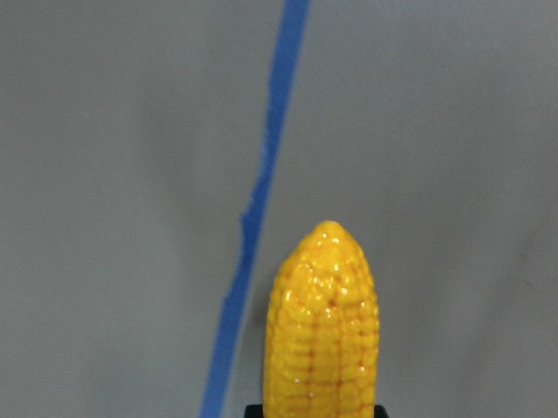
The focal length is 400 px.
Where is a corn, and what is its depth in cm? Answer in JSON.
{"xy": [323, 337], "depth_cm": 13.4}
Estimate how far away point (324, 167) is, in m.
0.176
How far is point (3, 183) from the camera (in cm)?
18.2
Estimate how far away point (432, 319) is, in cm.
18.5
